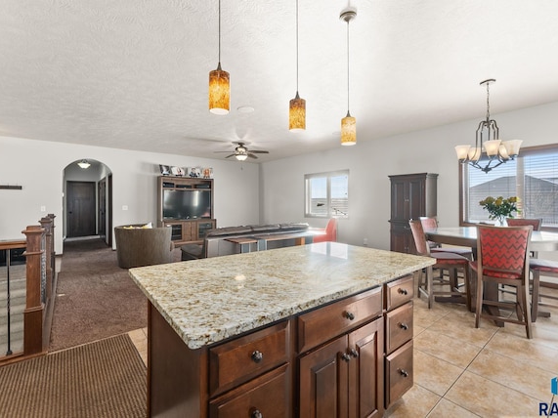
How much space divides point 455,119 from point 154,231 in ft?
18.7

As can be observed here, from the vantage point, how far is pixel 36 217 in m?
5.95

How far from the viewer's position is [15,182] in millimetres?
5713

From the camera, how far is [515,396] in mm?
1846

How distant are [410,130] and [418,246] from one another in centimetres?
310

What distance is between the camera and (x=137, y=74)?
120 inches

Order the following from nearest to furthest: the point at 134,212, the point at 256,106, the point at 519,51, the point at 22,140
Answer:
the point at 519,51, the point at 256,106, the point at 22,140, the point at 134,212

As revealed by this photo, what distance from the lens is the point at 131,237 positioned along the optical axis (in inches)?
192

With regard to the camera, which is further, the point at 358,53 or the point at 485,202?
the point at 485,202

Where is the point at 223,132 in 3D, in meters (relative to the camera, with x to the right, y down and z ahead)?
(-1.14, -1.56, 5.53)

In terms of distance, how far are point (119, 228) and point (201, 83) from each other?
3.34 m

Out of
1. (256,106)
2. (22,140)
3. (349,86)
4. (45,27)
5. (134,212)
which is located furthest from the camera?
(134,212)

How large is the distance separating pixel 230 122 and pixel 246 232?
199 centimetres

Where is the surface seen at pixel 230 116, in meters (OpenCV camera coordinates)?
(-0.82, -1.54, 4.54)

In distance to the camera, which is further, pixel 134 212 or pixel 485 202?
pixel 134 212

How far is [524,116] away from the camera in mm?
4382

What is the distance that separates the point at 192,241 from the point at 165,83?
5378 mm

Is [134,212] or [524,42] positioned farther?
[134,212]

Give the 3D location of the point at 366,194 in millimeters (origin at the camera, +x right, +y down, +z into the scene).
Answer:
(2081, -340, 6601)

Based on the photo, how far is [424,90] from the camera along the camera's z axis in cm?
358

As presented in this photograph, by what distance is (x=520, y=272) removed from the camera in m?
2.65

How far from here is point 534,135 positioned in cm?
429

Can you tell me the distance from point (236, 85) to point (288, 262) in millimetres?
2492
